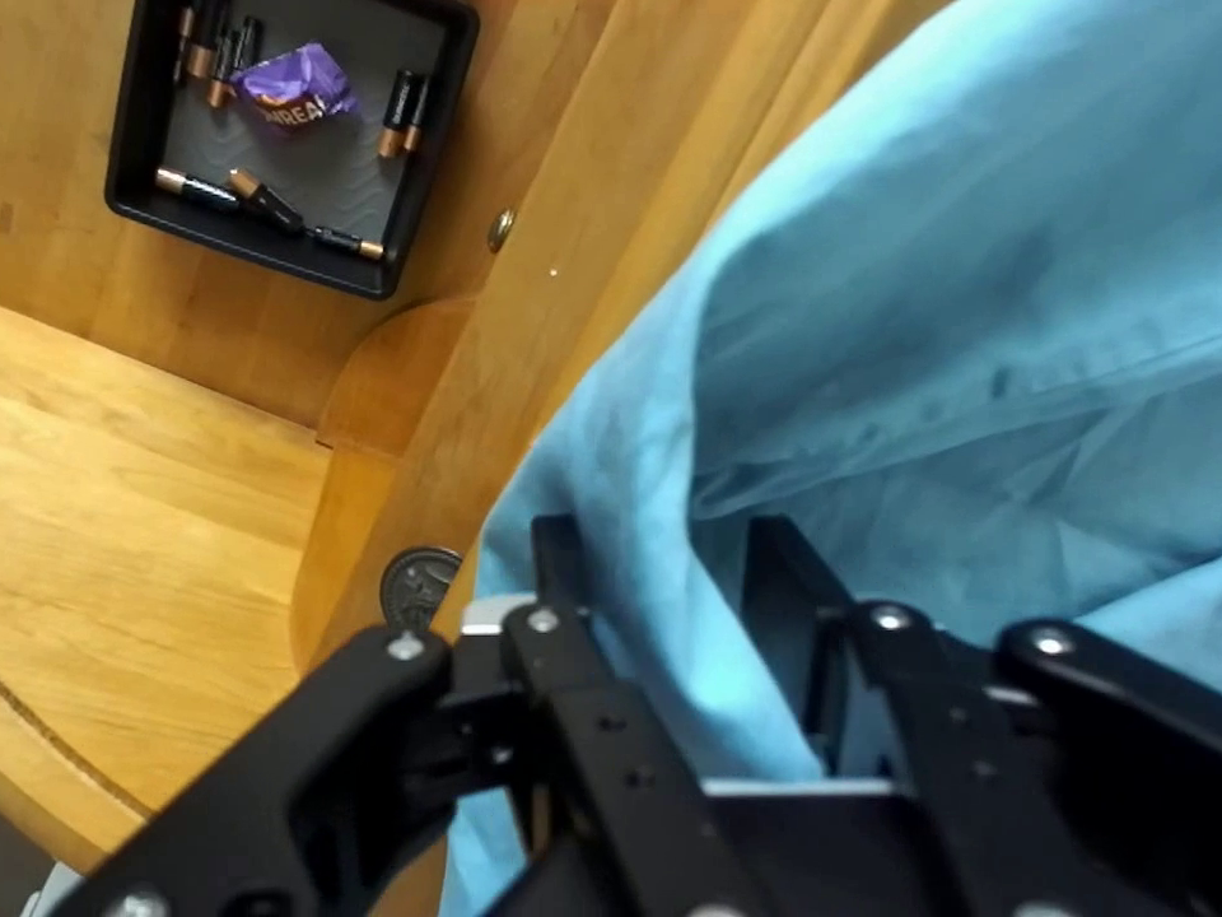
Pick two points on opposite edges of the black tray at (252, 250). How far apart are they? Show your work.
Actual span ≈ 17.8 cm
Opposite edges: (123, 65), (440, 158)
Span in the image = √((440 − 123)² + (158 − 65)²) = 330 px
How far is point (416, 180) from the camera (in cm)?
56.0
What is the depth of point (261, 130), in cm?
56.2
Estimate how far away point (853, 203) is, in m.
0.147
